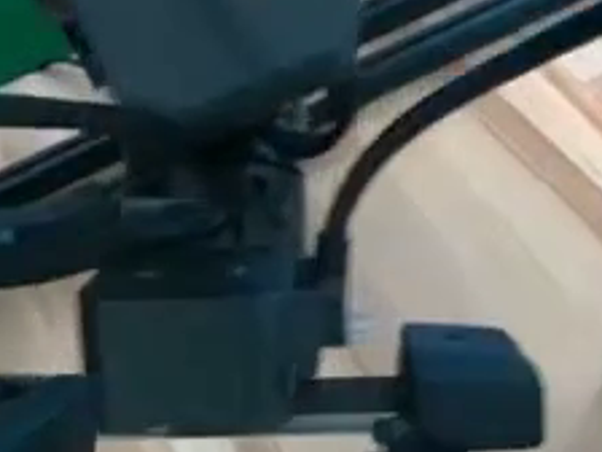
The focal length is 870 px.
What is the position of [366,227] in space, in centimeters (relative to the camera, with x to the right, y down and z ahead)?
(3.7, 0.1, 49.3)

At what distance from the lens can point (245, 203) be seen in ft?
0.814

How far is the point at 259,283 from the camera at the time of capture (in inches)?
8.11

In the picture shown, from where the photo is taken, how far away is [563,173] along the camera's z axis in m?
0.488

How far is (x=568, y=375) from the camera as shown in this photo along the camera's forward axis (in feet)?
1.334

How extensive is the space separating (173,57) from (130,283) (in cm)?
5.5

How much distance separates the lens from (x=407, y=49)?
0.566 metres

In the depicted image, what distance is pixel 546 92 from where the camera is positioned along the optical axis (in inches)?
20.98

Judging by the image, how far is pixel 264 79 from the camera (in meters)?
0.189

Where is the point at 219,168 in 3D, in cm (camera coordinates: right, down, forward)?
(-2.3, -1.6, 24.7)

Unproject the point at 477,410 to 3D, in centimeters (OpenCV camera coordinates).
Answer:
(4.8, 5.1, 23.7)

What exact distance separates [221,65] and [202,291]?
5.1 cm

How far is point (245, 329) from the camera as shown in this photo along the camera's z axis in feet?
0.645

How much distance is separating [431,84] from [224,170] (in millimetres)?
337

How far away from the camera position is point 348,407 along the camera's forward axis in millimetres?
260
